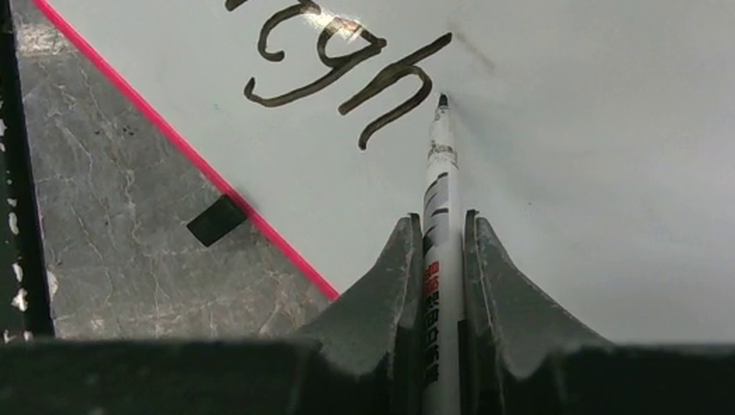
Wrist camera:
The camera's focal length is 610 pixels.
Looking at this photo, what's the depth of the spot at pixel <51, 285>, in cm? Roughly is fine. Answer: Around 28 cm.
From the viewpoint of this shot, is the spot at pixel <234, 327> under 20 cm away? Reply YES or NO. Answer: NO
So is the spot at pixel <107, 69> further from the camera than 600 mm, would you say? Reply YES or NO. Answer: NO
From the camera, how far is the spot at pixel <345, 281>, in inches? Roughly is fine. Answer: Approximately 10 in.
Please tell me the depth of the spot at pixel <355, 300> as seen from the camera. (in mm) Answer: 93 mm, roughly.
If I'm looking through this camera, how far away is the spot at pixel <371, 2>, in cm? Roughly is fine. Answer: About 19 cm from the camera.
